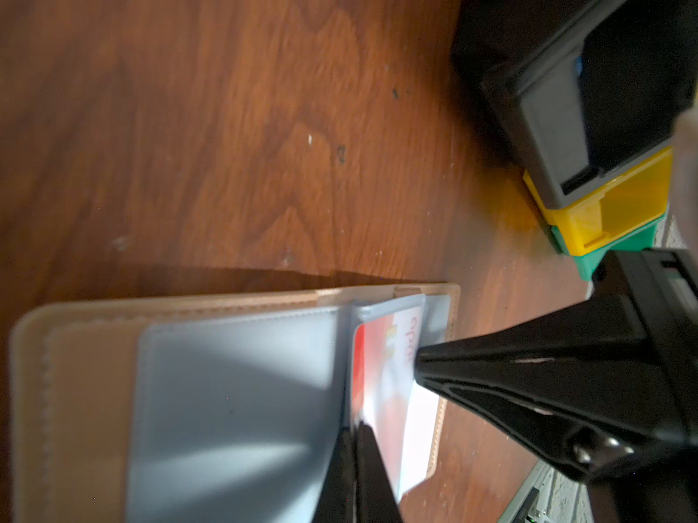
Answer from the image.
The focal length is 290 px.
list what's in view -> A tan holder with clear sleeves and a red and white card, black gripper fingers, and black, yellow and green plastic bins on a brown wood-grain table.
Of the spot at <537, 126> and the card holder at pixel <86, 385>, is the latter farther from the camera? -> No.
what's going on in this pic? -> A black gripper is at a red and white card in a tan holder with clear sleeves, lying on a wood-grain table with some plastic bins nearby.
